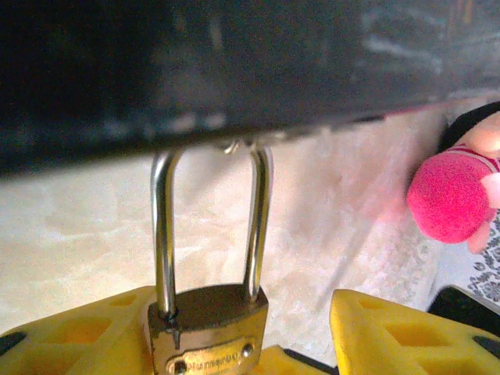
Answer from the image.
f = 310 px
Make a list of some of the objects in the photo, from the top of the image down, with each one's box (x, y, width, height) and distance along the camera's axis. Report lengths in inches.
pink plush toy: [407, 103, 93, 150]; 10.2 in
brass padlock: [148, 148, 125, 227]; 2.9 in

